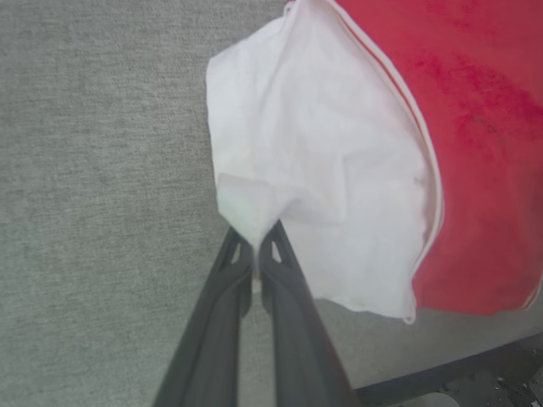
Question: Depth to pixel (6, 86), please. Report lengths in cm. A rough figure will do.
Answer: About 12 cm from the camera.

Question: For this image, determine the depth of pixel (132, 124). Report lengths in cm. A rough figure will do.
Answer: Somewhere near 13 cm.

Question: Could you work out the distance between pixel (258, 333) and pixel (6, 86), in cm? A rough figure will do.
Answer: Roughly 15 cm in a straight line.

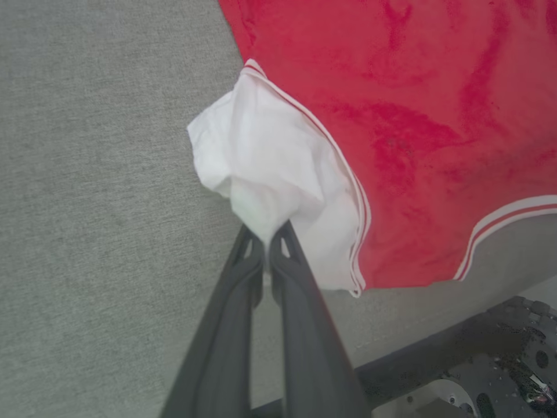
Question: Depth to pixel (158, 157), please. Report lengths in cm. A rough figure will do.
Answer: About 17 cm from the camera.

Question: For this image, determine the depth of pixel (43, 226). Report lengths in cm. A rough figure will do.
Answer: Somewhere near 15 cm.

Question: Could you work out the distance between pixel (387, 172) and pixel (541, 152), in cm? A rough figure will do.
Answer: Roughly 14 cm in a straight line.

